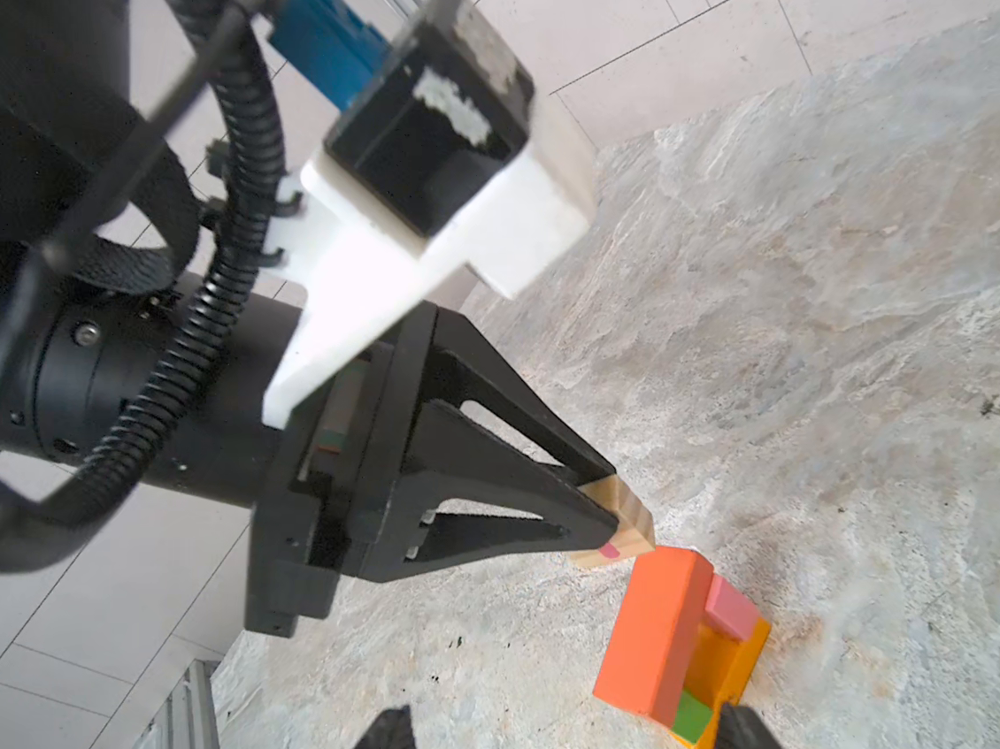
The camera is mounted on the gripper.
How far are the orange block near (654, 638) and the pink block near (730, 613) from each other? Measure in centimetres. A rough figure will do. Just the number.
4
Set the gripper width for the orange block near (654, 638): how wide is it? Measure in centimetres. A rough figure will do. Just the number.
3
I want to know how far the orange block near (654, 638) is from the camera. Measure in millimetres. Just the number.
224
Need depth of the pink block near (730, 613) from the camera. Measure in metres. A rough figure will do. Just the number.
0.24
